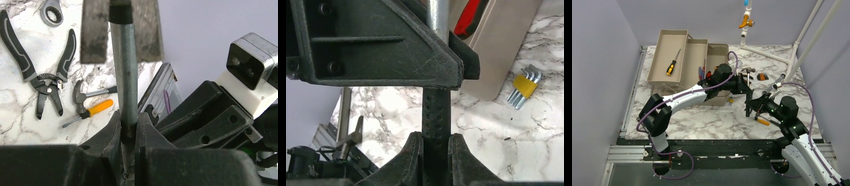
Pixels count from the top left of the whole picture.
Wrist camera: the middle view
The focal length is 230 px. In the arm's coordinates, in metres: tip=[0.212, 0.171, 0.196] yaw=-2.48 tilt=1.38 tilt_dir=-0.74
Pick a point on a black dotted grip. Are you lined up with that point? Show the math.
Black dotted grip: at (436, 118)
Spot straight below the gripper: (543, 174)
Error right in the picture ≈ 0.013 m (measured in the arm's xy plane; from this camera angle, the point appears left of the landing spot)
Error up in the picture ≈ 0.004 m
Picture right, in the arm's axes = (cos(yaw), sin(yaw)) = (cos(-2.48), sin(-2.48)) = (-0.789, -0.614)
Picture up, in the arm's axes = (-sin(yaw), cos(yaw)) = (0.614, -0.789)
Move = error right × picture right + error up × picture up = 0.013 × (-0.789, -0.614) + 0.004 × (0.614, -0.789) = (-0.008, -0.011) m
Goal = tip + move = (0.212, 0.171) + (-0.008, -0.011) = (0.204, 0.160) m
Distance to move = √((-0.008)² + (-0.011)²) = 0.014 m
Lined up (within 0.02 m)? 0.014 < 0.02, so yes
